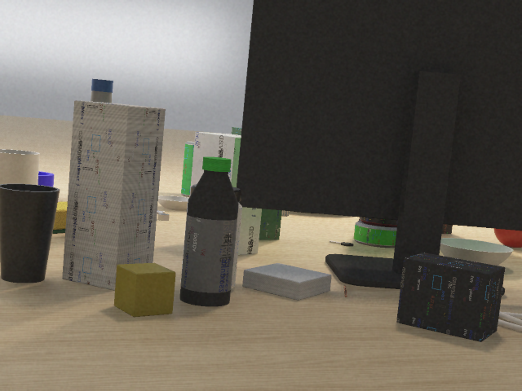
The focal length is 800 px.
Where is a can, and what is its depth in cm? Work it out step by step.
Pixel: (374, 235)
Edge pixels: (372, 246), (376, 225)
Span in the image = sqrt((376 - 372)^2 + (246 - 225)^2) = 21 px
True span ≈ 3.6 cm
Depth = focal length * true span / span in the image = 800 * 3.6 / 21 = 137.1 cm
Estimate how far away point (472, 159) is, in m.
1.091
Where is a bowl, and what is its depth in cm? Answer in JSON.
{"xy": [474, 254], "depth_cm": 119.5}
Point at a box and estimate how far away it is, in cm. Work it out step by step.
Pixel: (287, 281)
Edge pixels: (244, 272), (329, 290)
Span in the image = sqrt((329 - 244)^2 + (290 - 272)^2) = 87 px
True span ≈ 10.6 cm
Depth = focal length * true span / span in the image = 800 * 10.6 / 87 = 97.5 cm
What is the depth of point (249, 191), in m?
1.075
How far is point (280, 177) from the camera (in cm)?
107.6
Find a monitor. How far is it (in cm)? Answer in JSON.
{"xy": [386, 118], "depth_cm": 107.7}
